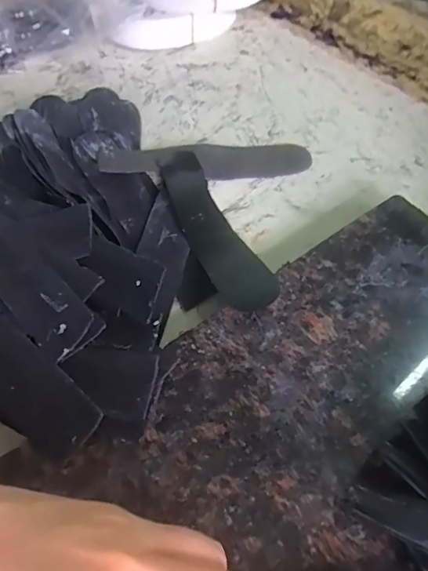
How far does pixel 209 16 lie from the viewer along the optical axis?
47.0 cm

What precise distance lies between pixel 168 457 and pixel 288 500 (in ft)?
0.207

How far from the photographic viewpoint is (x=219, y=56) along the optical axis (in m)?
0.473

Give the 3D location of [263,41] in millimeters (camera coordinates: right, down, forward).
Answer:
(53, -257, 480)

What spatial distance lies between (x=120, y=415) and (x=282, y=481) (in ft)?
0.291

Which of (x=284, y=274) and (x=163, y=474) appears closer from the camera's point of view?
(x=163, y=474)

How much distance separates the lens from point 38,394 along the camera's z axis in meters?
0.252

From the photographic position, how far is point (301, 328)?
0.891ft

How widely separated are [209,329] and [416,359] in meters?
0.119

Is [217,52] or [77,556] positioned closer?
[77,556]

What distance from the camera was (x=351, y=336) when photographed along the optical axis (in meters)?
0.267

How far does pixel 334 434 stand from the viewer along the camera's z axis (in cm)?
23.8

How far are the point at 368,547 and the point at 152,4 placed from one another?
1.585 feet

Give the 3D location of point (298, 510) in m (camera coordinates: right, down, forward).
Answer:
(0.041, 0.108, 0.219)

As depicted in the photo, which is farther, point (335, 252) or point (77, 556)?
point (335, 252)

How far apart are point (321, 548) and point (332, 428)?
5.6 cm

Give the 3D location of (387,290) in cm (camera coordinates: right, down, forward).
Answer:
(10.8, 0.3, 28.4)

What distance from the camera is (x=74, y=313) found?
267 millimetres

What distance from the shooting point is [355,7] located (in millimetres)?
448

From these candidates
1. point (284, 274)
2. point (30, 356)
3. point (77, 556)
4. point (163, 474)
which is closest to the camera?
point (77, 556)

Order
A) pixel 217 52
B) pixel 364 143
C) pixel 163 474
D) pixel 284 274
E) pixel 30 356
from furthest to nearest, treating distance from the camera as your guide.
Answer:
pixel 217 52
pixel 364 143
pixel 284 274
pixel 30 356
pixel 163 474

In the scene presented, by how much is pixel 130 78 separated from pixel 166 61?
0.138 feet

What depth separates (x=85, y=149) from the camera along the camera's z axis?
378 mm
